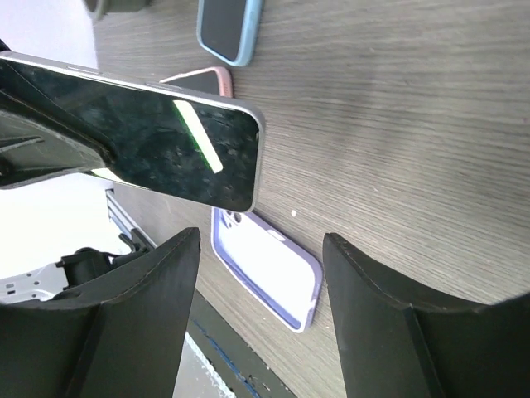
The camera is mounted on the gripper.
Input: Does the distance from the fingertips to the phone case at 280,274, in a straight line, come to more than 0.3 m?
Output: No.
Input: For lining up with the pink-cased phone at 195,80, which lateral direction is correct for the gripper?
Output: left
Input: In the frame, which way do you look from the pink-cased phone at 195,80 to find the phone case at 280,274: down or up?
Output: down
